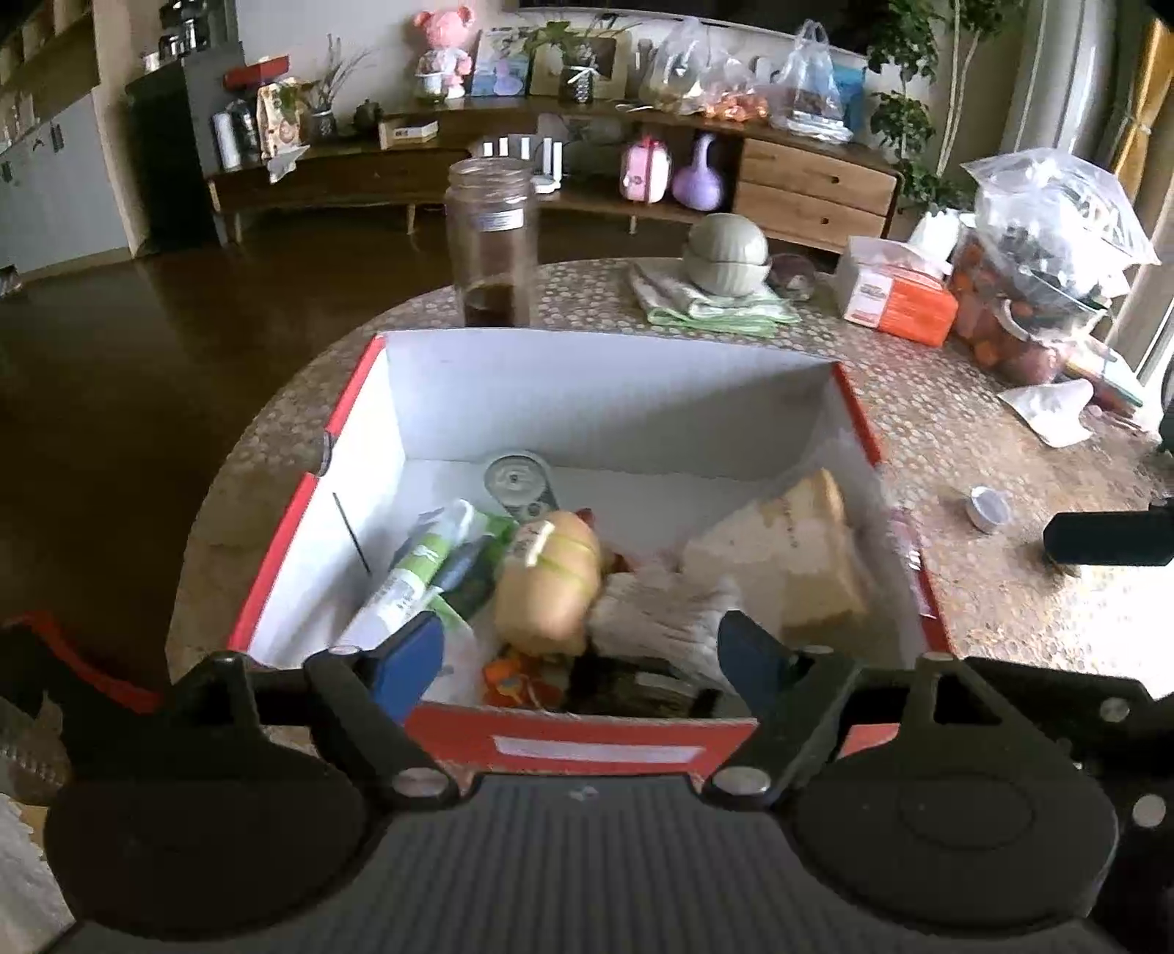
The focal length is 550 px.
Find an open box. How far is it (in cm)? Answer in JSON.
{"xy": [470, 381], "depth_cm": 32.7}
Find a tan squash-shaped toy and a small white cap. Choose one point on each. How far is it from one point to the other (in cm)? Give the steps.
Tan squash-shaped toy: pixel (547, 580), depth ~ 25.0 cm
Small white cap: pixel (987, 508), depth ~ 36.2 cm
Gap across the image ~ 35.1 cm
Depth gap = 36.2 - 25.0 = 11.2 cm
Total distance = sqrt(gap across the image**2 + depth gap**2) = sqrt(35.1**2 + 11.2**2) = 36.8 cm
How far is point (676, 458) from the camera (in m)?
0.363
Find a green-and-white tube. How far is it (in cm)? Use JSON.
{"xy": [419, 569], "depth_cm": 24.7}
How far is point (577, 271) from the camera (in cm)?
57.9
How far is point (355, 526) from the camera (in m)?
0.284
